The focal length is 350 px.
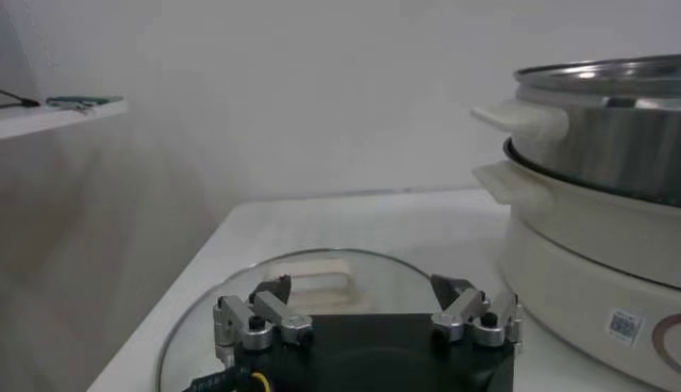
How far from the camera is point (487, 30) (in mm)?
552

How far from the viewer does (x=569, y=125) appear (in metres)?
0.243

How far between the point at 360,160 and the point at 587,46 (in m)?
0.413

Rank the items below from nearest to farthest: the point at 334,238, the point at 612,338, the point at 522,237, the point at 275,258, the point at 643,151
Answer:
1. the point at 643,151
2. the point at 612,338
3. the point at 522,237
4. the point at 275,258
5. the point at 334,238

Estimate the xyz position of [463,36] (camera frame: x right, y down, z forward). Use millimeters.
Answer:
(192, -260, 557)

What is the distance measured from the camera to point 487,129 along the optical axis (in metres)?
0.614

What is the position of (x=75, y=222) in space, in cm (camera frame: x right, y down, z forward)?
(-55.3, 4.7, 71.1)

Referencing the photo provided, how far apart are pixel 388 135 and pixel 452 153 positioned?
122 millimetres

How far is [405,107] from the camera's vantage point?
0.603m

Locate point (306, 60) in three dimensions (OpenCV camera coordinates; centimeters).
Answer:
(-6.1, -23.0, 57.8)

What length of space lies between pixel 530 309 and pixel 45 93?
0.811 m

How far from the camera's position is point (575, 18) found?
1.781 ft

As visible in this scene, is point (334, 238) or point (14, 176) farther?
point (14, 176)

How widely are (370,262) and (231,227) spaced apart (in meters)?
0.261

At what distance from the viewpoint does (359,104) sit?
0.604 meters

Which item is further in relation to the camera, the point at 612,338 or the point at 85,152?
the point at 85,152

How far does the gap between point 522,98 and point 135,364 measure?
42.0cm

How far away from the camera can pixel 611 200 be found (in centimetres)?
22.7

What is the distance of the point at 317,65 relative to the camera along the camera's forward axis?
0.580 metres

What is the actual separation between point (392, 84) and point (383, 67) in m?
0.031

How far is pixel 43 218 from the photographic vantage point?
71.0 centimetres

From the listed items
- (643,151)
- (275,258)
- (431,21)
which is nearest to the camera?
(643,151)

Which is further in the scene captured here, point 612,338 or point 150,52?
point 150,52
